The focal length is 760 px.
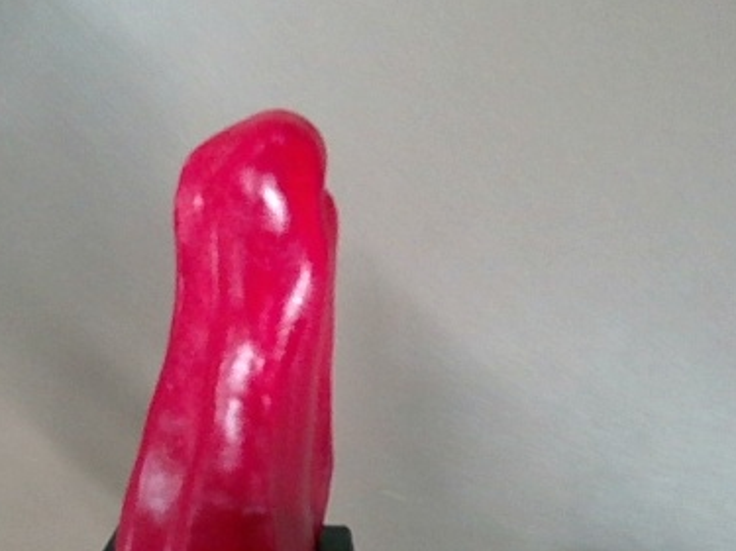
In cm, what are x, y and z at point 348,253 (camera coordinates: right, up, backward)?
(-0.7, 0.7, -25.3)

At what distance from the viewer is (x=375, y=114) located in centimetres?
25.0

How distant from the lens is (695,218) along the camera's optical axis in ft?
0.84

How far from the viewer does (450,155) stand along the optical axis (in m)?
0.25

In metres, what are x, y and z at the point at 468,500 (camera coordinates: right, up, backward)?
(0.033, -0.076, -0.259)

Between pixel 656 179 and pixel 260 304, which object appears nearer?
pixel 260 304

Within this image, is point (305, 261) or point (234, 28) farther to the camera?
point (234, 28)

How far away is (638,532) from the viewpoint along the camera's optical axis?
0.26m

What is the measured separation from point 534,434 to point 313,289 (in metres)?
0.17

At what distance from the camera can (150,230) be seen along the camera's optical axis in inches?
9.79

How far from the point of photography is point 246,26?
0.25 metres

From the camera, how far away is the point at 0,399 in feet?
0.82

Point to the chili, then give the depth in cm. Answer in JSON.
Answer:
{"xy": [234, 440], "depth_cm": 11.0}

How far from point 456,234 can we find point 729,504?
5.07 inches

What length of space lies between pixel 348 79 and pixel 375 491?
13.7 centimetres

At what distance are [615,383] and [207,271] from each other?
0.604 ft

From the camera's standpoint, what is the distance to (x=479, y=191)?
25.3cm
